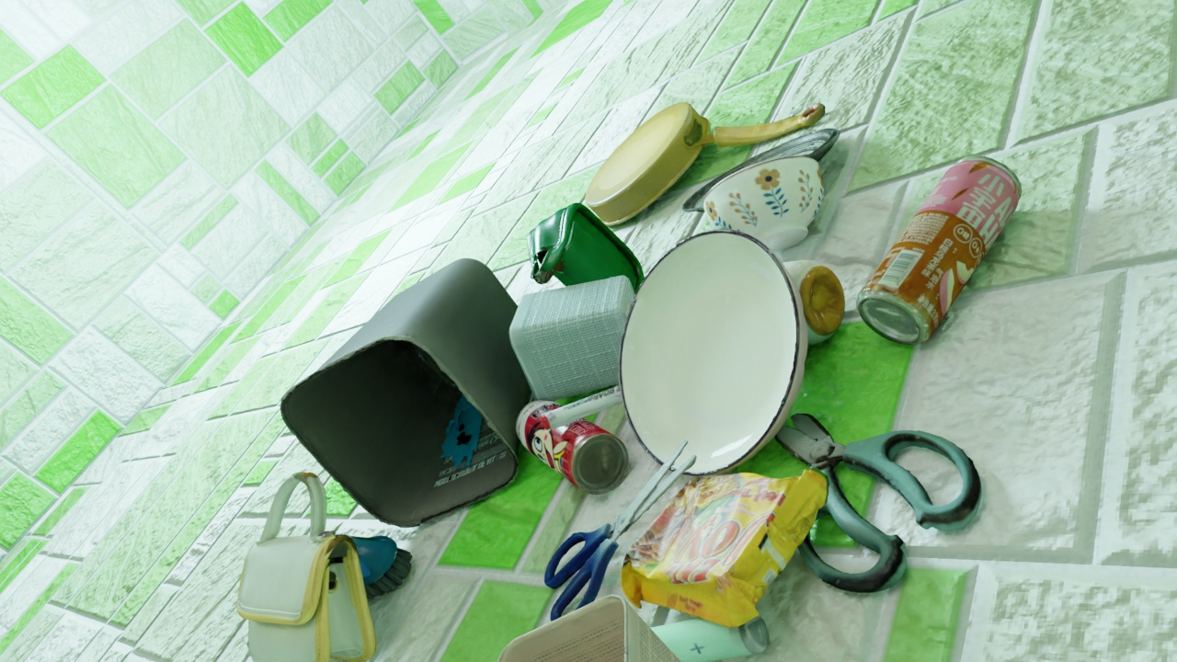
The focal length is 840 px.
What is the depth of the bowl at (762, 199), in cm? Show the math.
Edge pixels: (703, 203), (822, 203)
Physical size ≈ 11.2 cm
Size in the image = 822 - 703 = 119 px
Depth = focal length · physical size / size in the image = 840 · 11.2 / 119 = 79.1 cm
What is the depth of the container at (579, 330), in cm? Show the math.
Edge pixels: (509, 333), (624, 333)
Physical size ≈ 11.2 cm
Size in the image = 624 - 509 = 115 px
Depth = focal length · physical size / size in the image = 840 · 11.2 / 115 = 81.8 cm
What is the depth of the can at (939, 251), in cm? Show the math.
Edge pixels: (997, 161), (879, 335)
Physical size ≈ 15.4 cm
Size in the image = √((997 - 879)² + (335 - 161)²) = 210 px
Depth = focal length · physical size / size in the image = 840 · 15.4 / 210 = 61.6 cm
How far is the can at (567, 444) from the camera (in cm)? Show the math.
Edge pixels: (519, 414), (625, 477)
Physical size ≈ 11.0 cm
Size in the image = √((625 - 519)² + (477 - 414)²) = 123 px
Depth = focal length · physical size / size in the image = 840 · 11.0 / 123 = 75.1 cm
